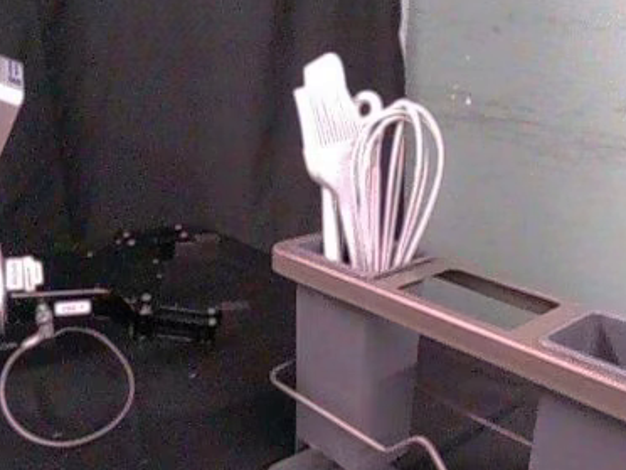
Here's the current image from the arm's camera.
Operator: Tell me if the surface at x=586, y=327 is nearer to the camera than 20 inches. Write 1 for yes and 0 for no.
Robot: 1
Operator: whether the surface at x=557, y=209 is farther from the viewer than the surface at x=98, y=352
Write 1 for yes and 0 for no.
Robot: 1
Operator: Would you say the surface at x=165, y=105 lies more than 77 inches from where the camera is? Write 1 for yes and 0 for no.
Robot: 0
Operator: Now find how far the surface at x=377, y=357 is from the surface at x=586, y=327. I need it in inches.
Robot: 4.1 inches
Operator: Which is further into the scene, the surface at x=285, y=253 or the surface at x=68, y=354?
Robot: the surface at x=68, y=354
